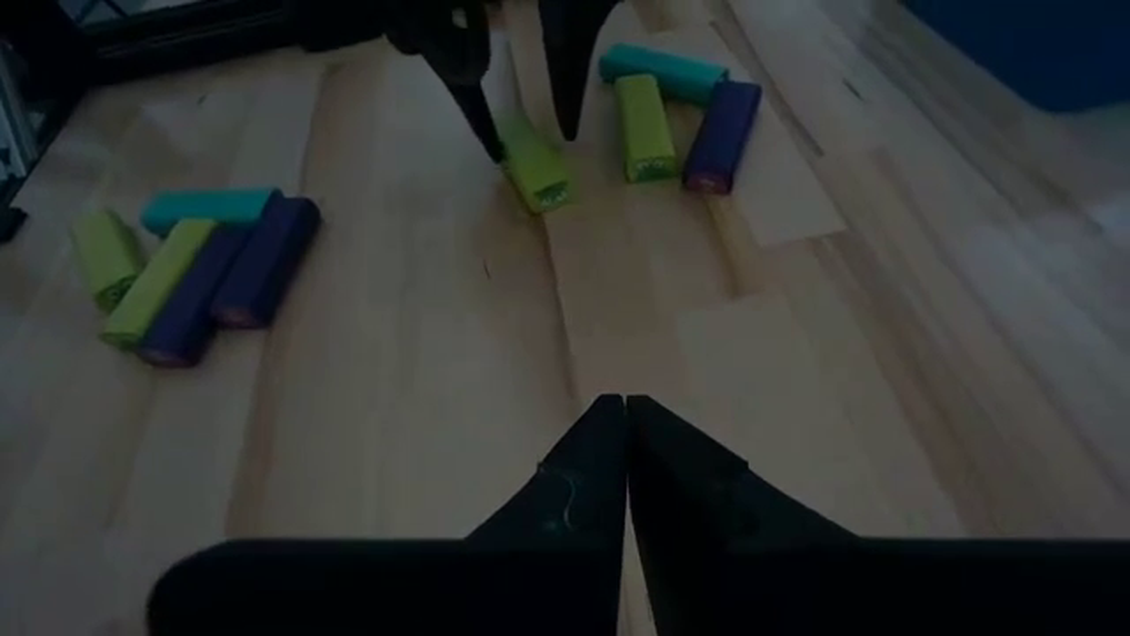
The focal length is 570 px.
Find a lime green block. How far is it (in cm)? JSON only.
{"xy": [128, 324], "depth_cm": 25.8}
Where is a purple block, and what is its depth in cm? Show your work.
Position in the image: (735, 98)
Endpoints: (700, 129), (745, 144)
Apparent span = √((745 − 700)² + (144 − 129)²) = 47 px
Physical span ≈ 2.4 cm
Depth = focal length × physical span / apparent span = 570 × 2.4 / 47 = 29.1 cm
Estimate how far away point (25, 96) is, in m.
0.403
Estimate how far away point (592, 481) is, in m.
0.069
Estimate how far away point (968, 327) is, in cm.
21.7
